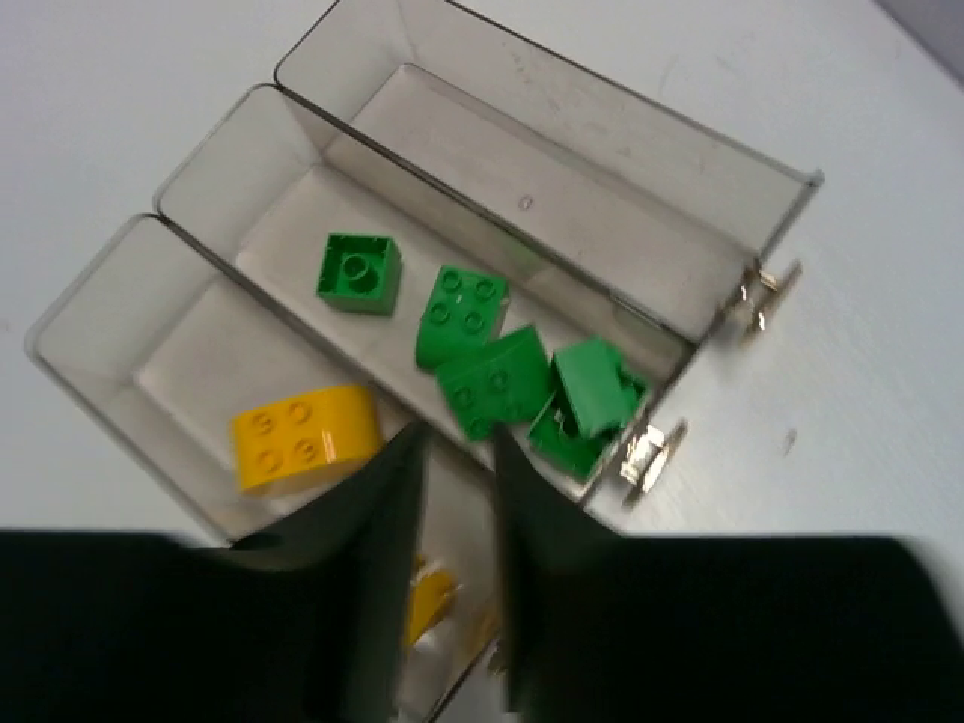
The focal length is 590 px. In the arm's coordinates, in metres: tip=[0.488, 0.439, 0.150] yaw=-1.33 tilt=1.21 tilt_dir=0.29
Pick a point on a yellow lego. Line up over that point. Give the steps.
Yellow lego: pixel (298, 443)
Spot straight below the gripper: (501, 492)
Offset right in the image ≈ -0.077 m
Offset up in the image ≈ 0.015 m
Image right, in the arm's axes = (cos(yaw), sin(yaw)) = (cos(-1.33), sin(-1.33)) = (0.238, -0.971)
Image up, in the arm's axes = (-sin(yaw), cos(yaw)) = (0.971, 0.238)
Move = offset right * image right + offset up * image up = -0.077 * (0.238, -0.971) + 0.015 * (0.971, 0.238) = (-0.004, 0.078) m
Goal = tip + move = (0.488, 0.439) + (-0.004, 0.078) = (0.484, 0.517) m
Length of the move = sqrt((-0.004)^2 + 0.078^2) = 0.078 m
Already lined up (within 0.02 m)? 0.078 >= 0.02, so no
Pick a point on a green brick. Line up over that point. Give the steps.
Green brick: pixel (500, 383)
Spot straight below the gripper: (501, 492)
Offset right in the image ≈ 0.004 m
Offset up in the image ≈ 0.040 m
Image right, in the arm's axes = (cos(yaw), sin(yaw)) = (cos(-1.33), sin(-1.33)) = (0.238, -0.971)
Image up, in the arm's axes = (-sin(yaw), cos(yaw)) = (0.971, 0.238)
Move = offset right * image right + offset up * image up = 0.004 * (0.238, -0.971) + 0.040 * (0.971, 0.238) = (0.040, 0.006) m
Goal = tip + move = (0.488, 0.439) + (0.040, 0.006) = (0.528, 0.445) m
Length of the move = sqrt(0.040^2 + 0.006^2) = 0.040 m
Already lined up (within 0.02 m)? 0.040 >= 0.02, so no
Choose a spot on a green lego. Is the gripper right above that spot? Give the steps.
Green lego: pixel (359, 277)
Spot straight below the gripper: (501, 492)
Offset right in the image ≈ -0.062 m
Offset up in the image ≈ 0.095 m
Image right, in the arm's axes = (cos(yaw), sin(yaw)) = (cos(-1.33), sin(-1.33)) = (0.238, -0.971)
Image up, in the arm's axes = (-sin(yaw), cos(yaw)) = (0.971, 0.238)
Move = offset right * image right + offset up * image up = -0.062 * (0.238, -0.971) + 0.095 * (0.971, 0.238) = (0.077, 0.083) m
Goal = tip + move = (0.488, 0.439) + (0.077, 0.083) = (0.565, 0.522) m
Length of the move = sqrt(0.077^2 + 0.083^2) = 0.113 m
Lined up (within 0.02 m)? 0.113 >= 0.02, so no
